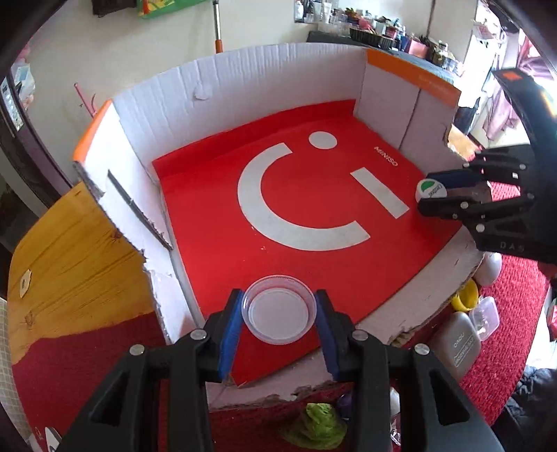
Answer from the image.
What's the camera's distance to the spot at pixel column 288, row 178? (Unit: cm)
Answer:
It's 19.3 cm away.
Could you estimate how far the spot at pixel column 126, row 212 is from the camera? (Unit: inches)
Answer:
I'd say 3.8 in.
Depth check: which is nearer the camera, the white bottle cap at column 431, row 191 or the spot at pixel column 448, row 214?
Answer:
The spot at pixel column 448, row 214 is nearer.
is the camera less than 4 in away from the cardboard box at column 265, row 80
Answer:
No
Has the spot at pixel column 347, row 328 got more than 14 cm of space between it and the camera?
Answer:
No
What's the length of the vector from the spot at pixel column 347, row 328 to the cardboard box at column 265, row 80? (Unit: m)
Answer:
They're about 0.219 m apart.
